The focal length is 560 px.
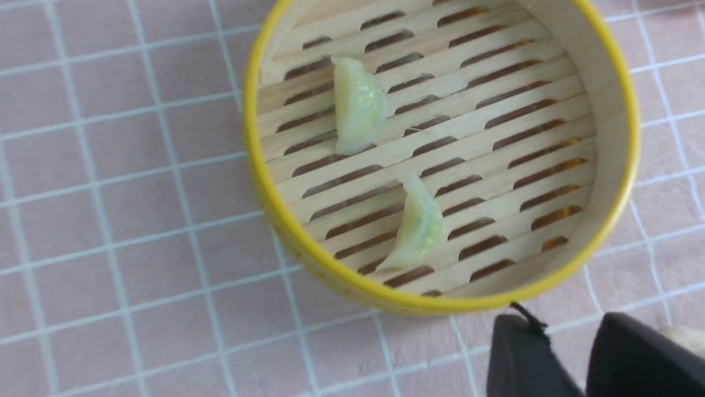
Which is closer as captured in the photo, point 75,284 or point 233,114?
point 75,284

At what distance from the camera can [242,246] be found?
34.8cm

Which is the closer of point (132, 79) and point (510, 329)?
point (510, 329)

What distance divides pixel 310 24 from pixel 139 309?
0.654ft

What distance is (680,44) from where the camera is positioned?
418 mm

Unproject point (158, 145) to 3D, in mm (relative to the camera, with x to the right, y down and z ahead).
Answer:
(-120, -33, 352)

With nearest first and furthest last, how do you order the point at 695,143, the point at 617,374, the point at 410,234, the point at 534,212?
the point at 617,374, the point at 410,234, the point at 534,212, the point at 695,143

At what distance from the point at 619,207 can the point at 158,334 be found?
0.271 metres

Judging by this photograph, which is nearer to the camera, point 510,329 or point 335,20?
point 510,329

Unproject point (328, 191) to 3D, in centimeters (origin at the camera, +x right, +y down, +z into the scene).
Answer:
(-1.4, -0.4, 32.7)

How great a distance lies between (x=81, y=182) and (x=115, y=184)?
20 mm

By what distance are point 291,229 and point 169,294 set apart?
0.101m

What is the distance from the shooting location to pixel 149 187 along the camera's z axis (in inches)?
13.65

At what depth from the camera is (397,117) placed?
0.345 meters

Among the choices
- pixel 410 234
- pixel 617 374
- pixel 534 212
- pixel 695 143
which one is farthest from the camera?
pixel 695 143

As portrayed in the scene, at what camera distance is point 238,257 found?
347 millimetres

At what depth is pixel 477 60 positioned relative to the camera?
35.9 centimetres

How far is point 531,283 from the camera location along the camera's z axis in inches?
11.96

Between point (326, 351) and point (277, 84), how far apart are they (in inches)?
6.47

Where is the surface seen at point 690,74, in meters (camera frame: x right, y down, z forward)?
(0.244, -0.089, 0.415)

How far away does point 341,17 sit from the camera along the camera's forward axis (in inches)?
13.75

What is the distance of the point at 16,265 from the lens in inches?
12.94

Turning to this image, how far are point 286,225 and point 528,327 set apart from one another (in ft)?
0.640
